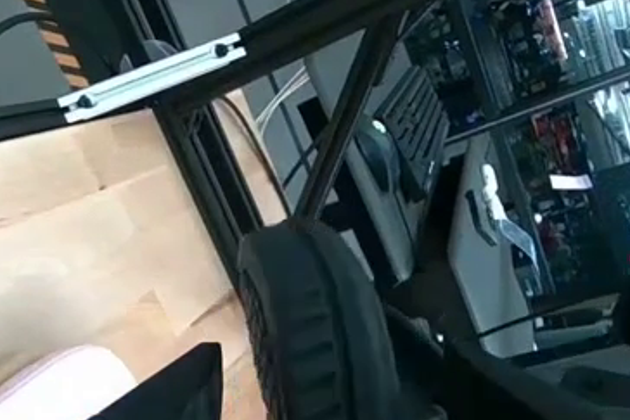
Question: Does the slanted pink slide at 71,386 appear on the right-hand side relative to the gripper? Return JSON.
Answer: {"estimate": false}

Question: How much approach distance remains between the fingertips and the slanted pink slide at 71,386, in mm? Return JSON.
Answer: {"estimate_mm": 184}

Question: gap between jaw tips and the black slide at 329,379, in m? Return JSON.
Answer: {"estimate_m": 0.008}

